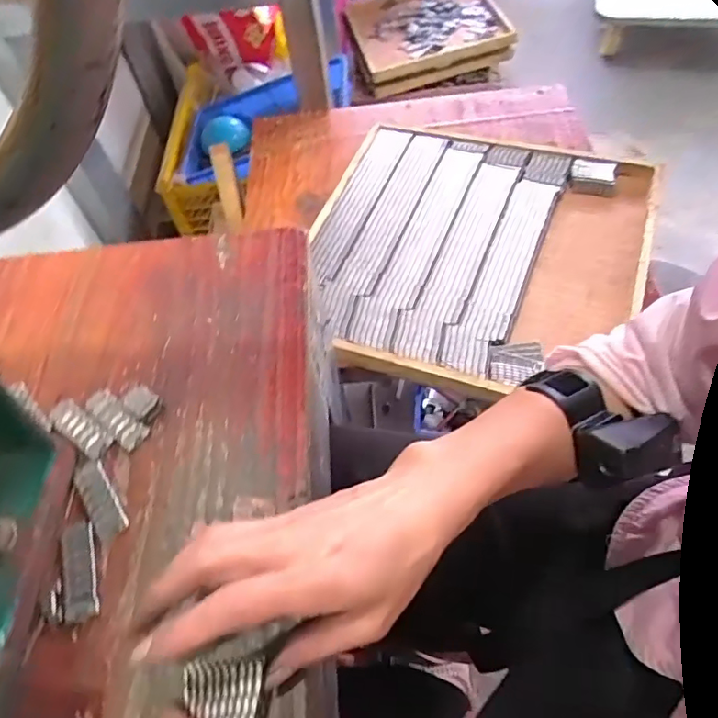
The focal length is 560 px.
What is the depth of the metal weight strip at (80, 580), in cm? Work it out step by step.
Edge pixels: (75, 522), (82, 624)
Actual span: about 5.7 cm
Span in the image = sqrt((82 - 75)^2 + (624 - 522)^2) = 102 px
Distance from the camera = focal length * actual span / span in the image = 560 * 5.7 / 102 = 31.3 cm
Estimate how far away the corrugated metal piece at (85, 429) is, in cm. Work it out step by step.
Edge pixels: (53, 408), (105, 452)
Actual span: about 4.4 cm
Span in the image = sqrt((105 - 53)^2 + (452 - 408)^2) = 68 px
Distance from the camera = focal length * actual span / span in the image = 560 * 4.4 / 68 = 36.2 cm
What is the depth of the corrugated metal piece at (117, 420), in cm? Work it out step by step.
Edge pixels: (92, 394), (141, 443)
Actual span: about 4.5 cm
Span in the image = sqrt((141 - 92)^2 + (443 - 394)^2) = 69 px
Distance from the camera = focal length * actual span / span in the image = 560 * 4.5 / 69 = 36.5 cm
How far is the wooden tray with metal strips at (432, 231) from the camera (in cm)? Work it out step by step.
Edge pixels: (307, 237), (652, 237)
Actual span: about 42.1 cm
Span in the image = 652 - 307 = 345 px
Distance from the camera = focal length * actual span / span in the image = 560 * 42.1 / 345 = 68.3 cm
